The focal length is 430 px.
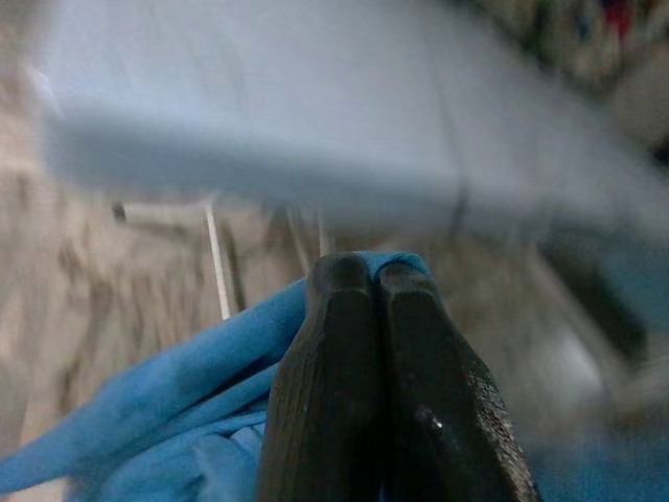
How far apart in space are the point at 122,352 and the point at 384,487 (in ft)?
3.025

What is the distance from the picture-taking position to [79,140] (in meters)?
0.201

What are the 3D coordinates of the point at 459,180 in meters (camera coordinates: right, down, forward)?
(0.086, -0.050, 0.307)

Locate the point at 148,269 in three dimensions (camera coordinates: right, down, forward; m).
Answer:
(-0.448, 0.045, 1.013)

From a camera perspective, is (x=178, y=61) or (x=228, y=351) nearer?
(x=228, y=351)

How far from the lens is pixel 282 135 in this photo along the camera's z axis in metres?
0.252

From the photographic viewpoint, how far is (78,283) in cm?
91.3

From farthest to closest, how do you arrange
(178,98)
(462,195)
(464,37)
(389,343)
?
1. (464,37)
2. (462,195)
3. (178,98)
4. (389,343)

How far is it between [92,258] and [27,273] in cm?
12.3

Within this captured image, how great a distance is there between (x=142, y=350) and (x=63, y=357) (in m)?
0.137

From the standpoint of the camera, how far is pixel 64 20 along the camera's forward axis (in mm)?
240

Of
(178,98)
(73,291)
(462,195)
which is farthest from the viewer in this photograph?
(73,291)

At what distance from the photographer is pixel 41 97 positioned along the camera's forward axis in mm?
197

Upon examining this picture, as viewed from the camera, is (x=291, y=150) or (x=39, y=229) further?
(x=39, y=229)

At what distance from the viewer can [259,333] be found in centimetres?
10.8

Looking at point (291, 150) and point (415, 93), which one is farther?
point (415, 93)

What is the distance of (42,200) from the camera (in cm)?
101.6

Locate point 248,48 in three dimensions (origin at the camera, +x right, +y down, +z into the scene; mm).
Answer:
(-66, -147, 314)

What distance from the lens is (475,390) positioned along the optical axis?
0.198 ft

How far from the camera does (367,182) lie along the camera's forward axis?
0.267m

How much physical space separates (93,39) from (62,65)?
36mm

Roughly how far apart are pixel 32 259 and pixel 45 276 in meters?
0.051

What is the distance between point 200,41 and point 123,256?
840 millimetres
